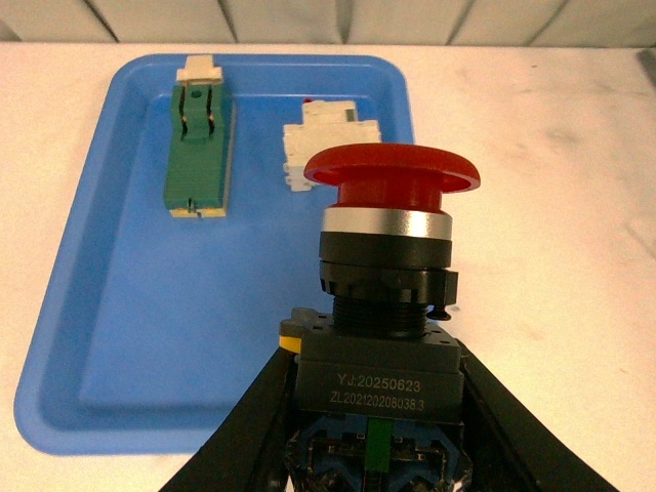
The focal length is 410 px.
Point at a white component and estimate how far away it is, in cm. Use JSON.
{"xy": [199, 71], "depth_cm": 33.3}
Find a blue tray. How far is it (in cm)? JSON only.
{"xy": [162, 310], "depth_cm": 29.5}
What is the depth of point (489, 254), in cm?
32.6
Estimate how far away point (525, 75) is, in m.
0.413
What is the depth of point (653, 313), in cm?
30.9
